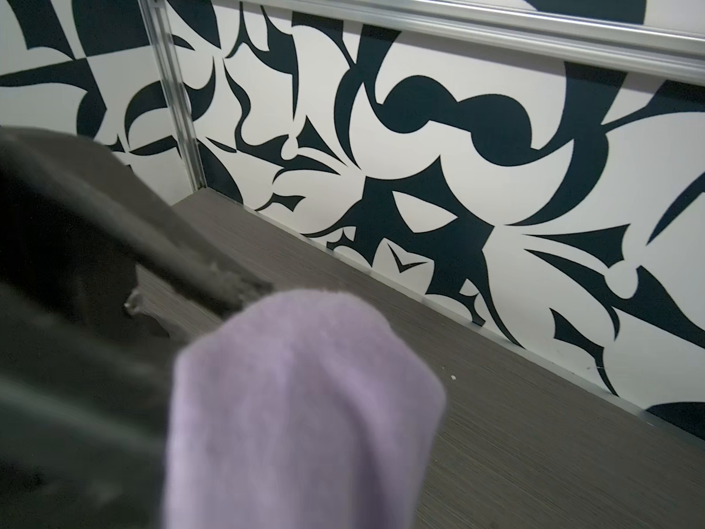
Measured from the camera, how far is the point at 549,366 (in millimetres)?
549

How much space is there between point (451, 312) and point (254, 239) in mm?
443

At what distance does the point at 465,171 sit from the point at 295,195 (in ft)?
1.175

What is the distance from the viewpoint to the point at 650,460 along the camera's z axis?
1.476ft

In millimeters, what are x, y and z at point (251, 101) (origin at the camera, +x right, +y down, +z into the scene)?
(-204, -305, 578)

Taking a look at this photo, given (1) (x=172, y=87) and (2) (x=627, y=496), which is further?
(1) (x=172, y=87)

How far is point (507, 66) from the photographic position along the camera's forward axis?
1.224 ft

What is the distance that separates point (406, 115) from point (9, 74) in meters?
0.628

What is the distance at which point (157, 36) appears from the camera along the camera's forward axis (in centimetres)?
56.9

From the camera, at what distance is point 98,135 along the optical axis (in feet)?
1.837

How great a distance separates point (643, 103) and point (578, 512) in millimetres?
454

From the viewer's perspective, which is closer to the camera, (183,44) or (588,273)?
(588,273)

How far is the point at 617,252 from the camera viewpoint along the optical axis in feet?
1.394

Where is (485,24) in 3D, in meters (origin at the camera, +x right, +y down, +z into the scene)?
(0.147, -0.252, 0.347)

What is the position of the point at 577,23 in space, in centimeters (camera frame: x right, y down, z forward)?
(21.7, -21.9, 30.8)

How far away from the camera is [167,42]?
0.583 metres

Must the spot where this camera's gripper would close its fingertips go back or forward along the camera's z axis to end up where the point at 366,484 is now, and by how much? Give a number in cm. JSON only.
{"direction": "back", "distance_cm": 5.2}

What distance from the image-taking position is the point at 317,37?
17.89 inches

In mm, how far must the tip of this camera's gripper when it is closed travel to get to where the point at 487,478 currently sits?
420

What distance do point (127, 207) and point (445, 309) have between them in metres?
0.601

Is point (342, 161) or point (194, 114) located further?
point (194, 114)

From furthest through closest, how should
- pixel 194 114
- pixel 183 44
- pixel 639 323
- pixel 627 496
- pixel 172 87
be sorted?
1. pixel 194 114
2. pixel 172 87
3. pixel 183 44
4. pixel 639 323
5. pixel 627 496

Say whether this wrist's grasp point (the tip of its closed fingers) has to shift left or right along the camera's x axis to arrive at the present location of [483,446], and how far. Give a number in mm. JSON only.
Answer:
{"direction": "right", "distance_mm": 190}

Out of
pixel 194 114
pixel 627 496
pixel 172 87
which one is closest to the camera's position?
pixel 627 496

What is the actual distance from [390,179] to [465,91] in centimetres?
16.5

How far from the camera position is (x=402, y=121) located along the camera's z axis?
0.467 meters

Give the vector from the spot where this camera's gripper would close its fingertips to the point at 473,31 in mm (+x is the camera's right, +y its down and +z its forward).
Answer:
(144, -297, 255)
